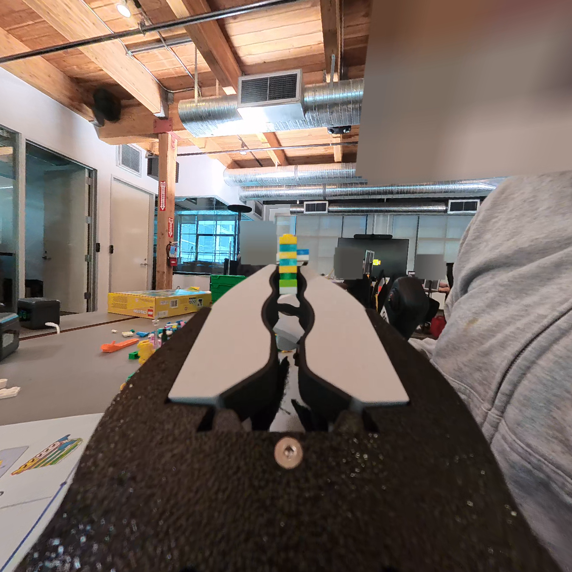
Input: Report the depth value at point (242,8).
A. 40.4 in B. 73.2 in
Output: B
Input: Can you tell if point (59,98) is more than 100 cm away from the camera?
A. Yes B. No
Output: A
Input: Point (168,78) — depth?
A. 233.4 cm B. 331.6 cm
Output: B
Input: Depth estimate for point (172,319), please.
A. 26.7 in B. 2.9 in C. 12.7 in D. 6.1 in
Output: A
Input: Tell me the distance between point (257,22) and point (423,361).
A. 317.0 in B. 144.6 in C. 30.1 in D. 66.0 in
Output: B
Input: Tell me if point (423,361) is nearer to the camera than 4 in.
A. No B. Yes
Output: B
